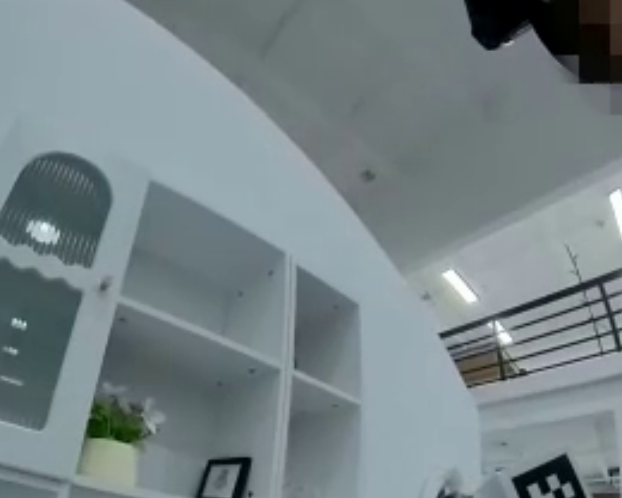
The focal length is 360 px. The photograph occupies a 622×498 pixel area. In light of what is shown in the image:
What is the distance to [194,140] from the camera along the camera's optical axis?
137.2 cm

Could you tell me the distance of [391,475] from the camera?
4.392ft

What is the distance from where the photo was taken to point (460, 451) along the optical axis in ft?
6.34

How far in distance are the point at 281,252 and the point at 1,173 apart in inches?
26.09

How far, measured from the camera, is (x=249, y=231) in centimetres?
91.1

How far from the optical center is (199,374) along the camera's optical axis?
2.603 feet

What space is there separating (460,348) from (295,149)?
13.238 ft

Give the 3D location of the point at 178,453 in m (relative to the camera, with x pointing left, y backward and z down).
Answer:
(0.277, -0.702, 0.462)

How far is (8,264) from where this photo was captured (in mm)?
435

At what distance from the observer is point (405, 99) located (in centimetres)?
504.6

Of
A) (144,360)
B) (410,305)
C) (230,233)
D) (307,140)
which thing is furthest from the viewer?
(307,140)

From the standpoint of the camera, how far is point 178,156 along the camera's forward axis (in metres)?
1.25

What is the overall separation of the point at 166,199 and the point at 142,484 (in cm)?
65.6

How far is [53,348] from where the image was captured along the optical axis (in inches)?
16.69

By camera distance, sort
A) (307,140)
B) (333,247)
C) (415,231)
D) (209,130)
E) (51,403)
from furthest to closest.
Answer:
(415,231) → (307,140) → (333,247) → (209,130) → (51,403)

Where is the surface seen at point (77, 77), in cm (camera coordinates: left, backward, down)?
(72.0, -112.4, -66.1)

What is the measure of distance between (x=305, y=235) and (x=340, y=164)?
4.10m

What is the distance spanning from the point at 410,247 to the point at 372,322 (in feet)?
15.26

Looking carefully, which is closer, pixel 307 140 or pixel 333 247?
pixel 333 247

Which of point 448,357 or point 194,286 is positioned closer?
point 194,286

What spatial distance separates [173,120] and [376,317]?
1166 mm

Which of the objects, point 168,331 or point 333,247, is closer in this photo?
point 168,331

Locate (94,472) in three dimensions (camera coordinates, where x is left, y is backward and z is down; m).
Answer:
(0.339, -0.443, 0.363)
